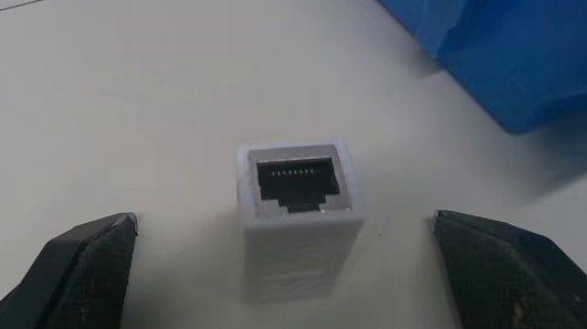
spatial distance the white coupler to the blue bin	80 mm
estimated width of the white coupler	21 mm
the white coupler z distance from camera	75 mm
